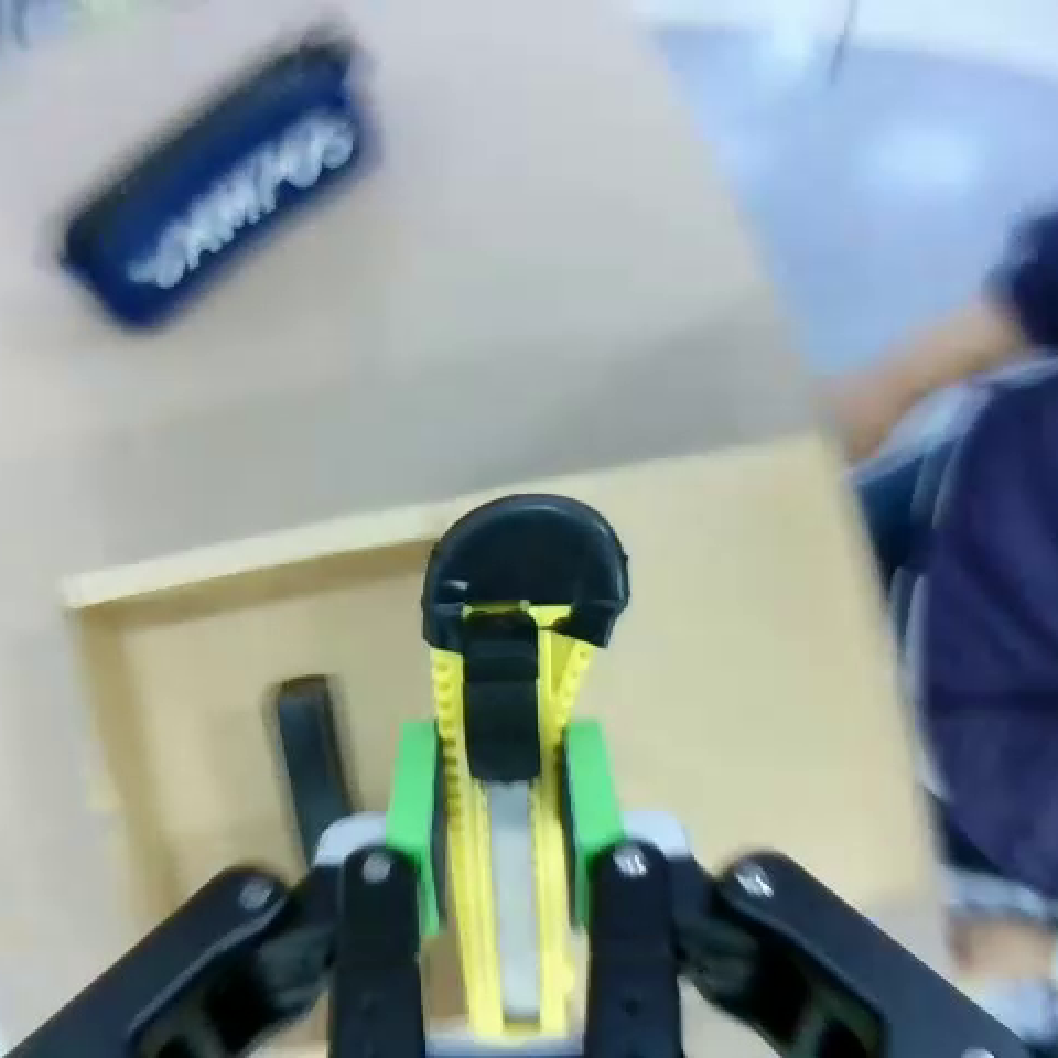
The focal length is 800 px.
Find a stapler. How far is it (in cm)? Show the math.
Location: (309, 759)
Edge pixels: (283, 775), (344, 763)
Size in pixels = sqrt((344 - 283)^2 + (775 - 763)^2) = 62 px
Real size: about 3.0 cm
Depth = focal length * real size / size in pixels = 800 * 3.0 / 62 = 38.7 cm
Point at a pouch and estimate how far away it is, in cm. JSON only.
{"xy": [217, 190], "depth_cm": 39.4}
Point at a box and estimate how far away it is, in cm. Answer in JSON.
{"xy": [225, 580], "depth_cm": 35.8}
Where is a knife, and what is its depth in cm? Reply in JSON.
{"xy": [503, 750], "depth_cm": 13.0}
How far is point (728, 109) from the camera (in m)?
1.536
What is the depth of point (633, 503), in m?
0.367
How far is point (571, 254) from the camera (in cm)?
49.1
